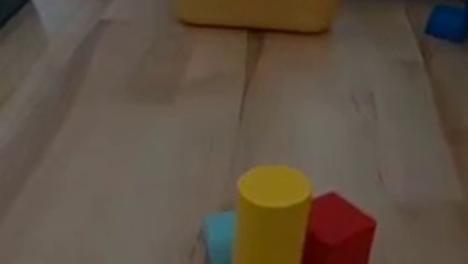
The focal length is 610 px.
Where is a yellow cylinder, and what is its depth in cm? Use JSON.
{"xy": [272, 188], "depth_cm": 23.3}
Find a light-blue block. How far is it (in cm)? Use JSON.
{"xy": [218, 221], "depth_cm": 28.2}
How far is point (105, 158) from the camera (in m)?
0.355
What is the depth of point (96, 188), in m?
0.333
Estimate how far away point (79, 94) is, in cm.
41.9
